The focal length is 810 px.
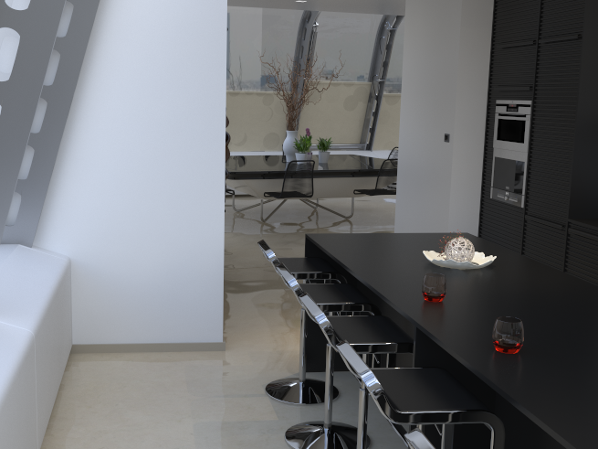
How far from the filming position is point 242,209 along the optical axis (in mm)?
11657

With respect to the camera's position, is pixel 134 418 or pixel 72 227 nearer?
pixel 134 418

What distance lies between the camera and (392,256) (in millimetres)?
4204

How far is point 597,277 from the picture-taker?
5423 mm

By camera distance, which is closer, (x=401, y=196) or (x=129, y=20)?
(x=129, y=20)

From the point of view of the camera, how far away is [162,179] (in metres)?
5.06

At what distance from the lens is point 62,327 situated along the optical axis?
4539mm

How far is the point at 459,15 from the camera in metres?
6.86

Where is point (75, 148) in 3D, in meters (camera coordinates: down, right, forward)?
(-0.47, -1.39, 4.94)

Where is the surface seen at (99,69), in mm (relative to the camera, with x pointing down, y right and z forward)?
(-946, -1223, 4890)

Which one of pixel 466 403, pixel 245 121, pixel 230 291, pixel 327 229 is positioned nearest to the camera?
pixel 466 403

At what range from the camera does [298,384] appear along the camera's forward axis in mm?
4560

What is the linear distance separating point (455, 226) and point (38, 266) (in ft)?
12.6

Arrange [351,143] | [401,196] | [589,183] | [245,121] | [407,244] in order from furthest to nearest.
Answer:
[351,143] → [245,121] → [401,196] → [589,183] → [407,244]

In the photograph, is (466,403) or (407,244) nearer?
(466,403)

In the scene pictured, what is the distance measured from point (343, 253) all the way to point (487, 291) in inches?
36.7

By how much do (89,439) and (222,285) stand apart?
5.31 ft

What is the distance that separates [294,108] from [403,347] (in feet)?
27.4

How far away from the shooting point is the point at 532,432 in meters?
2.82

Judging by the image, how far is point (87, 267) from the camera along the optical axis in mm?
5067

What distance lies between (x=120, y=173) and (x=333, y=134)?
9599mm

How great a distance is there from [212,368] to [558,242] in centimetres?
265

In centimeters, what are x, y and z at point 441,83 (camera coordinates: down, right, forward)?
(-124, 125, 727)
